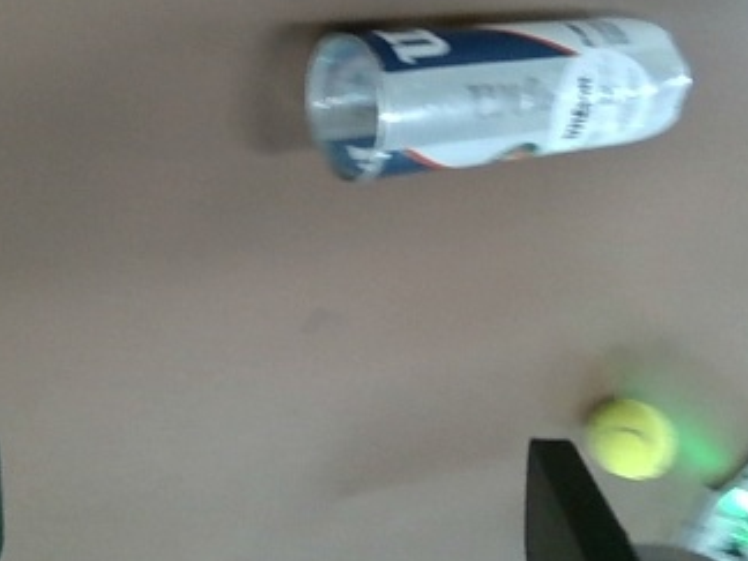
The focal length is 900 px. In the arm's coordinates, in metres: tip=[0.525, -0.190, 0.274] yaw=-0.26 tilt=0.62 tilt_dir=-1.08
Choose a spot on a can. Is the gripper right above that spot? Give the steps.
Can: at (400, 100)
Where the gripper would land: (3, 6)
Error right in the image ≈ 0.162 m
Error up in the image ≈ -0.057 m
Image right, in the arm's axes = (cos(yaw), sin(yaw)) = (cos(-0.26), sin(-0.26)) = (0.966, -0.257)
Image up, in the arm's axes = (-sin(yaw), cos(yaw)) = (0.257, 0.966)
Move = error right × image right + error up × image up = 0.162 × (0.966, -0.257) + (-0.057) × (0.257, 0.966) = (0.142, -0.097) m
Goal = tip + move = (0.525, -0.190) + (0.142, -0.097) = (0.667, -0.287) m
Length of the move = √(0.142² + (-0.097)²) = 0.172 m
Lined up (within 0.02 m)? 0.172 ≥ 0.02, so no
